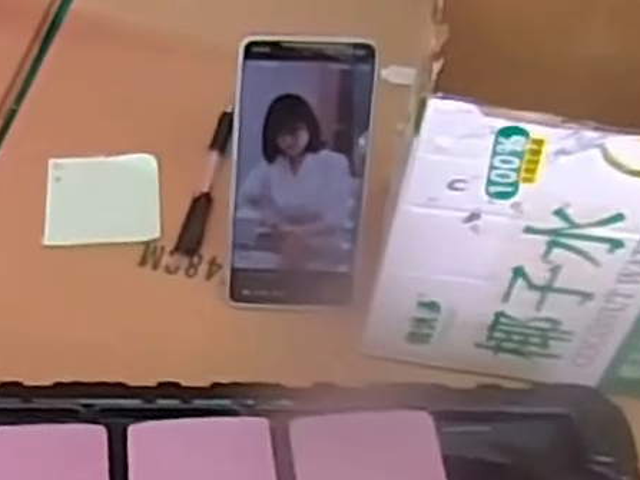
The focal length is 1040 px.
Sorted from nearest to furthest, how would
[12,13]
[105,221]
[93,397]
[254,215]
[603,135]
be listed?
1. [603,135]
2. [93,397]
3. [254,215]
4. [105,221]
5. [12,13]

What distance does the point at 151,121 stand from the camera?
28.97 inches

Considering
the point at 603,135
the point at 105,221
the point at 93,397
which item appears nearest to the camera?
the point at 603,135

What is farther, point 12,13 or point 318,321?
point 12,13

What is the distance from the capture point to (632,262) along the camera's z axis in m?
0.552

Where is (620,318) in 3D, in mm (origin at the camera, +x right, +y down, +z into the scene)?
(153, 41, 592)

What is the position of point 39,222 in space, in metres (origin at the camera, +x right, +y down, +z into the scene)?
(-0.186, -0.011, 0.674)

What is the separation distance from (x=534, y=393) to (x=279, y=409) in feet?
0.429

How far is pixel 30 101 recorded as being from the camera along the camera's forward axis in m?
0.739

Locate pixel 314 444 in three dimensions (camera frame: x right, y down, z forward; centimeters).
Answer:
(-0.4, 10.2, 53.6)

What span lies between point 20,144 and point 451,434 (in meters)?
0.350

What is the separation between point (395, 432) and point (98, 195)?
266 millimetres

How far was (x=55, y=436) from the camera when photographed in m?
0.521

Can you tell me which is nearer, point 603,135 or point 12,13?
point 603,135

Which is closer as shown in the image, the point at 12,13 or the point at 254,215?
the point at 254,215

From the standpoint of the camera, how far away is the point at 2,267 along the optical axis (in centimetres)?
64.8

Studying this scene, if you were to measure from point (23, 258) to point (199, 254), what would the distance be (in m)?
0.114

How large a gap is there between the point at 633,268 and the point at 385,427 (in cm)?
14.4

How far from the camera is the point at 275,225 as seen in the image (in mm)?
624

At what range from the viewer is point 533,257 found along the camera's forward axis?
556 millimetres

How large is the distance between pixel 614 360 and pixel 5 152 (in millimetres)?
407

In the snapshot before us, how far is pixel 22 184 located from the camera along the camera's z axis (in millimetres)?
690

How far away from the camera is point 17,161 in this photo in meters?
0.701
